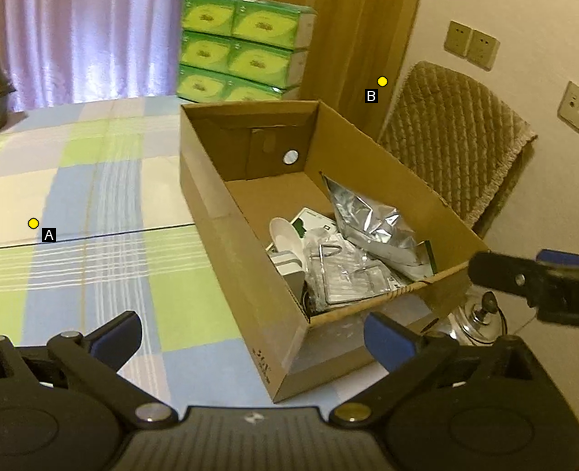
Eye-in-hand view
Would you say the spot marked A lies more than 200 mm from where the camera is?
Yep
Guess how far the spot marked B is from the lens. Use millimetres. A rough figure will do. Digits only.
960
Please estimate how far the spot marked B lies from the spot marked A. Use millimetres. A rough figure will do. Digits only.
985
